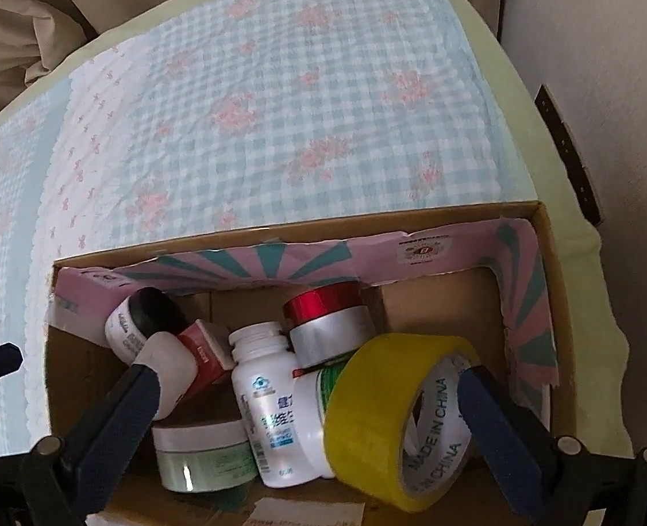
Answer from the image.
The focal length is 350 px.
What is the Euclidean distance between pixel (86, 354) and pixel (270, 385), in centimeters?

about 14.6 centimeters

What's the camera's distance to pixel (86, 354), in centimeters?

about 21.4 centimeters

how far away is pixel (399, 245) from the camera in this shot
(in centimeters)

about 17.1 centimeters

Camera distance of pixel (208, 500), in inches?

about 6.9 inches

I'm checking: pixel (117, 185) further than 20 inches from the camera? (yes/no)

no

